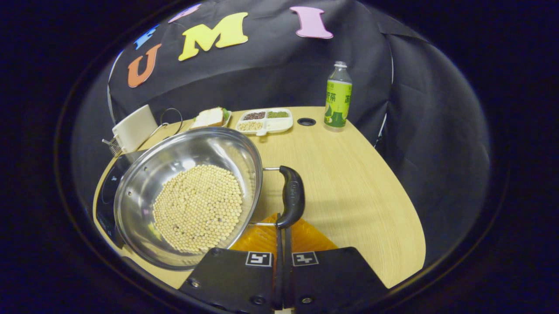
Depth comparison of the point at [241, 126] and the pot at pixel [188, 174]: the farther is the point at [241, 126].
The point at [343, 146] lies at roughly 29.3 cm from the camera.
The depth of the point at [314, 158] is 27.1 cm.
